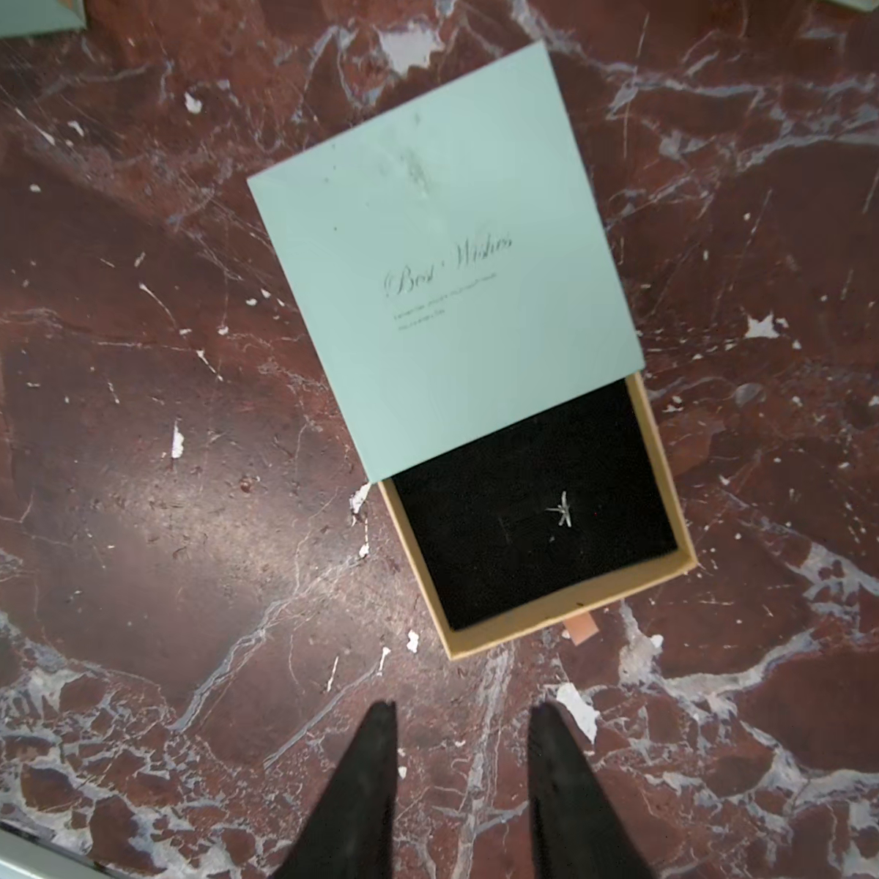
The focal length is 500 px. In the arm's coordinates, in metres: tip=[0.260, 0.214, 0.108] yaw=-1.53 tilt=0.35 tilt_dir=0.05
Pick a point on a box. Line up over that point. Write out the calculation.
Box: at (432, 221)
Going straight down, the gripper lands at: (462, 566)
Gap right in the picture ≈ -0.010 m
Gap up in the picture ≈ 0.103 m
Picture right, in the arm's axes = (cos(yaw), sin(yaw)) = (cos(-1.53), sin(-1.53)) = (0.041, -0.999)
Picture up, in the arm's axes = (-sin(yaw), cos(yaw)) = (0.999, 0.041)
Move = gap right * picture right + gap up * picture up = -0.010 * (0.041, -0.999) + 0.103 * (0.999, 0.041) = (0.102, 0.014) m
Target = tip + move = (0.260, 0.214) + (0.102, 0.014) = (0.362, 0.228) m
Distance to move = sqrt(0.102^2 + 0.014^2) = 0.103 m
Already lined up (within 0.02 m)? 0.103 >= 0.02, so no
